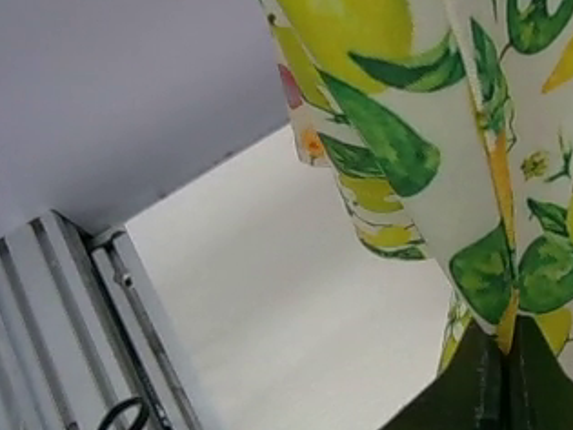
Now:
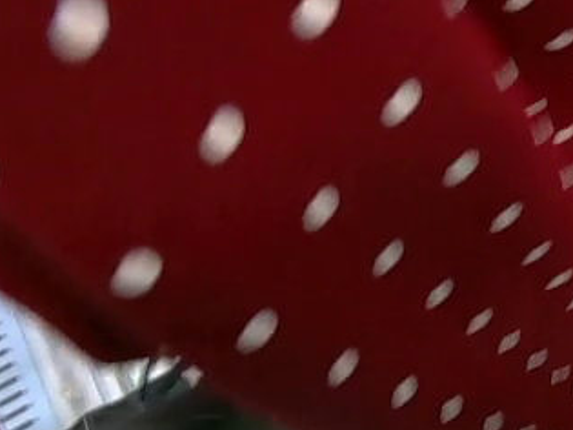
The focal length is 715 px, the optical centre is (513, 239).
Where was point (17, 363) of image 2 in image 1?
out of view
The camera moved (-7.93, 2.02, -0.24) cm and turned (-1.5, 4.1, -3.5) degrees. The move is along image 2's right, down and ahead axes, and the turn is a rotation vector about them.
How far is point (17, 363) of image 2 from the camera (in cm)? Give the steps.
In image 1: out of view, so can't triangulate
Estimated depth ~ 45.6 cm
